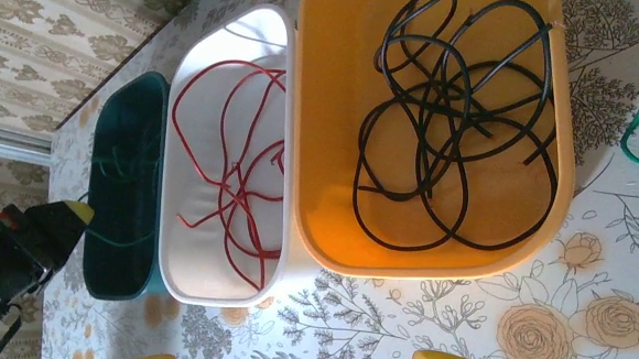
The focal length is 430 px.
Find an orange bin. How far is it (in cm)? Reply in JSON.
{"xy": [320, 111], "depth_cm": 31.7}
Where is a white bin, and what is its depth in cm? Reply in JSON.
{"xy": [193, 265], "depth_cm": 40.6}
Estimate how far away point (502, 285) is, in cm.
26.0
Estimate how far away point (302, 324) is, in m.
0.36
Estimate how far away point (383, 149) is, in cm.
32.5
